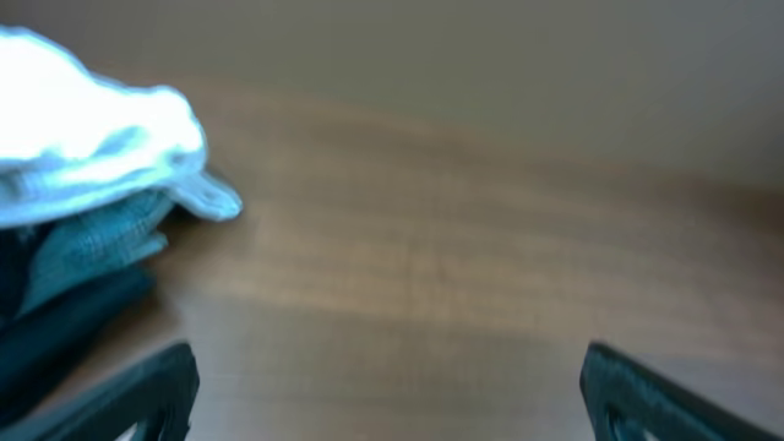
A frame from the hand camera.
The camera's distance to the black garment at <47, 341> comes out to 25 cm.
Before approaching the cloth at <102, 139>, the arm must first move 21 cm to the left and 0 cm up.
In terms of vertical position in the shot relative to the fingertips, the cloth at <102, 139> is further up.
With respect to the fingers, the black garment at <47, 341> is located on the left.
